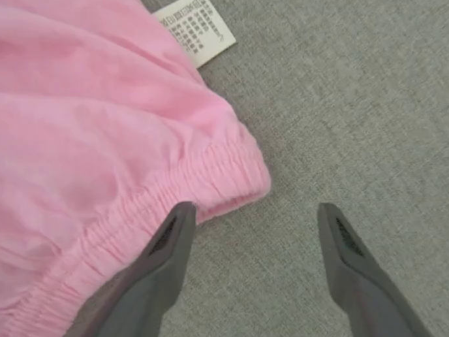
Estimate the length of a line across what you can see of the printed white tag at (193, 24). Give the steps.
True size ≈ 2.7 cm
Opposite edges: (177, 0), (215, 56)
Size in pixels = √((215 - 177)² + (56 - 0)²) = 68 px
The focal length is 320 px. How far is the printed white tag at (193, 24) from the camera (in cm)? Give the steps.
Depth = focal length × true size / size in pixels = 320 × 2.7 / 68 = 12.7 cm
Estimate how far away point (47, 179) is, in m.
0.11
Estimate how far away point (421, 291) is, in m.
0.15
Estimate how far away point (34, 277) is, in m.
0.11
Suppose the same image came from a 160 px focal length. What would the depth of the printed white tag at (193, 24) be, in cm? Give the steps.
Depth = focal length × true size / size in pixels = 160 × 2.7 / 68 = 6.4 cm
